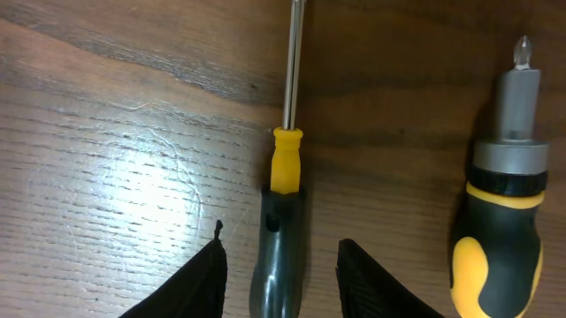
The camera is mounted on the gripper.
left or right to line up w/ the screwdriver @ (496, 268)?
Right
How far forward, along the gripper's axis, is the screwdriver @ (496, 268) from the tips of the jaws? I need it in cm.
1.1 centimetres
